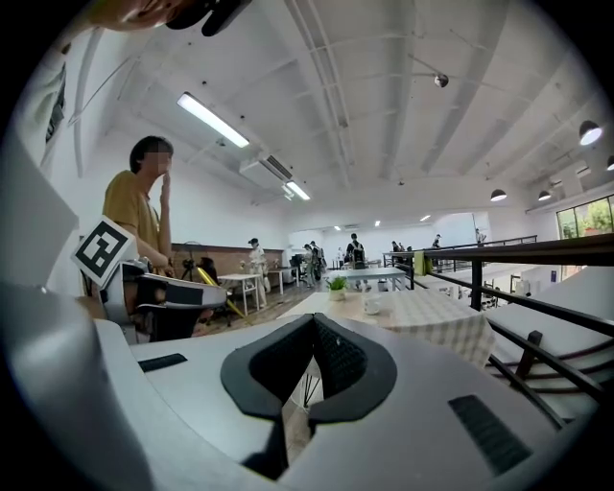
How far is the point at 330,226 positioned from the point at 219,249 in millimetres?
3418

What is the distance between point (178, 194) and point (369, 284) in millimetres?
5173

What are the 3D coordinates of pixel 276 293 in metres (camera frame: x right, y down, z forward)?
(-0.924, 1.428, 3.938)

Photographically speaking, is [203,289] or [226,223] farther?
[226,223]

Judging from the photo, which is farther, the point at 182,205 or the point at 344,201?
the point at 344,201

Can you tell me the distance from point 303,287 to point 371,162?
4.347 meters

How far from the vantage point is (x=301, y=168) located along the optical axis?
11.246ft

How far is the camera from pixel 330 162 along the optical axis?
3.317m

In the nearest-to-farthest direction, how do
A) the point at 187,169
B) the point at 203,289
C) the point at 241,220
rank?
the point at 203,289 < the point at 187,169 < the point at 241,220

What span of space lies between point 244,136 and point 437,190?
531.9 cm

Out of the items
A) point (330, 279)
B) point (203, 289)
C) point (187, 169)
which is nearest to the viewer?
point (203, 289)

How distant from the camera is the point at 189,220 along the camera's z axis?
2.328m

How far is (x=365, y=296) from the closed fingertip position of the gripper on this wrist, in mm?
1006

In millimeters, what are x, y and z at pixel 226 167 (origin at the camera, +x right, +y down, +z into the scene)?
(-1800, -1679, 2691)

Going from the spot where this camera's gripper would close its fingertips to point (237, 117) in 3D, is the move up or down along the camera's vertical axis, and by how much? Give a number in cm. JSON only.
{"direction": "up", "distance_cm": 208.9}

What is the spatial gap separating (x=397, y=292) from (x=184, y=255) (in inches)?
115.76

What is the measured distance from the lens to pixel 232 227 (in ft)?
10.774

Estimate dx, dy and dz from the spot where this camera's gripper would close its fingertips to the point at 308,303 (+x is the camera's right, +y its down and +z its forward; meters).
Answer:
(0.002, 0.344, 0.813)

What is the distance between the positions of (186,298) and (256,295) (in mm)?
2883

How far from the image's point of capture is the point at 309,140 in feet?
8.372

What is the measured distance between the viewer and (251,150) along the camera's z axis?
2.401m

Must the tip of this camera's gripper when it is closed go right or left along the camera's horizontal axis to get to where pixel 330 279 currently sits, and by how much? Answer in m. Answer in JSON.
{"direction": "right", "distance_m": 0.150}

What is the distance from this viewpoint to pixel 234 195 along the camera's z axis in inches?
131.40

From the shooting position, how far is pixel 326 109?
5.876ft

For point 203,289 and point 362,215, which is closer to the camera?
point 203,289

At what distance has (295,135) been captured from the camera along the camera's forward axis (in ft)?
7.821

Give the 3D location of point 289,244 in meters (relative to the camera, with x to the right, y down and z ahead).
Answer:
(-0.788, 0.005, 5.661)
